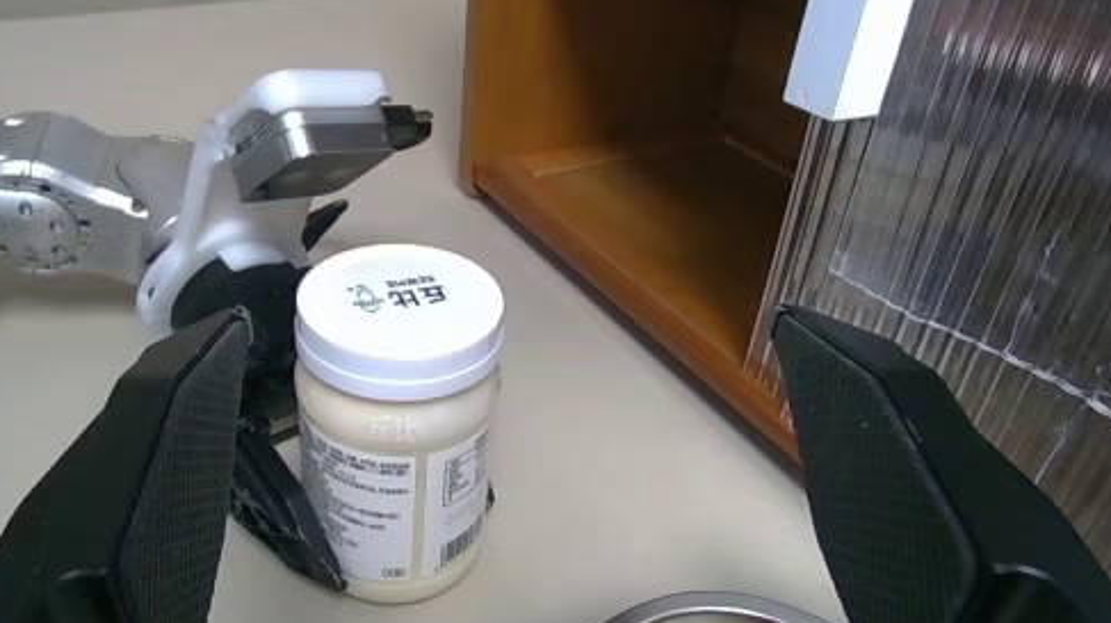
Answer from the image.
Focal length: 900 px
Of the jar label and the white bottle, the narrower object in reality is the jar label.
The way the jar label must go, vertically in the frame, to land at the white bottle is up.
